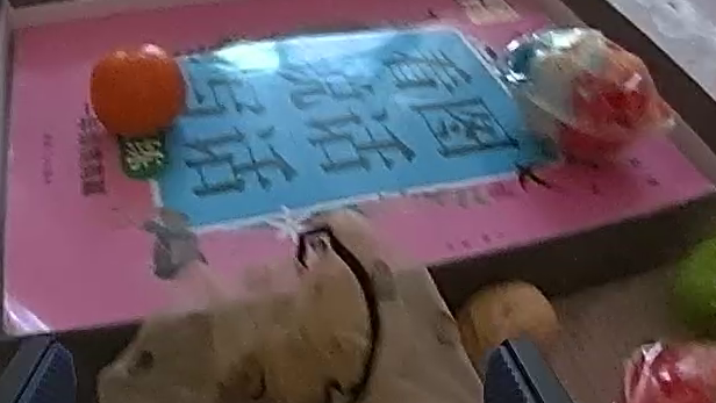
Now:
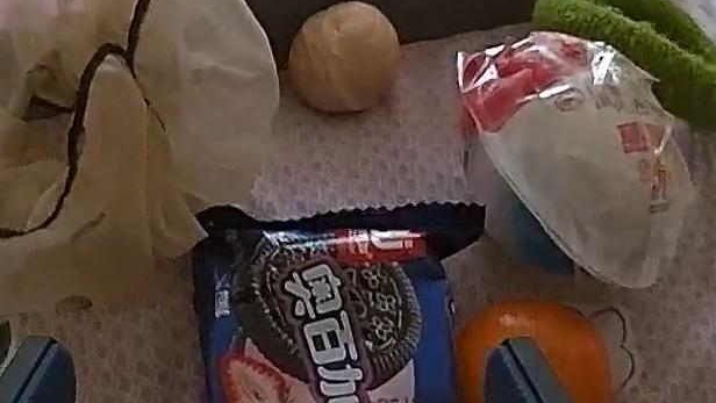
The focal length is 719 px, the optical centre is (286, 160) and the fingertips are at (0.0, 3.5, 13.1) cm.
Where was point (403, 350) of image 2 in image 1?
out of view
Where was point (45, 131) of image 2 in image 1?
out of view
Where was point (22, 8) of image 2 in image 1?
[224, 313]
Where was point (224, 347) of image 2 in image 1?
out of view
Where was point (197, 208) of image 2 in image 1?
out of view
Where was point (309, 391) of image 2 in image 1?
out of view
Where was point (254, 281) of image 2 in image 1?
out of view
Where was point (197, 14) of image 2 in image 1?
[409, 347]
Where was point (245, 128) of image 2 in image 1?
out of view
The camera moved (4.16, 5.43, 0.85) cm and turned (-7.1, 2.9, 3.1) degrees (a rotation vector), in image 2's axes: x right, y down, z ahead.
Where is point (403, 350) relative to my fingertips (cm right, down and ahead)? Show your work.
Match in image 1: out of view, so can't triangulate
Depth ~ 14.3 cm
Right of the camera = (x - centre x) * depth / focal length = (403 - 286) * 14.3 / 719 = 2.3 cm
Down from the camera = (y - centre y) * depth / focal length = (350 - 160) * 14.3 / 719 = 3.8 cm
From the fingertips = (right, down, depth) - fingertips = (2.3, 3.8, 14.3) - (0.0, 3.5, 13.1) = (2.3, 0.3, 1.2) cm
Between the fingers? maybe
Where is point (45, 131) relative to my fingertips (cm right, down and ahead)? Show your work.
Match in image 1: out of view, so can't triangulate
Depth ~ 15.5 cm
Right of the camera ~ -5.4 cm
Down from the camera ~ -0.7 cm
From the fingertips = (right, down, depth) - fingertips = (-5.4, -0.7, 15.5) - (0.0, 3.5, 13.1) = (-5.4, -4.2, 2.4) cm
Between the fingers? no
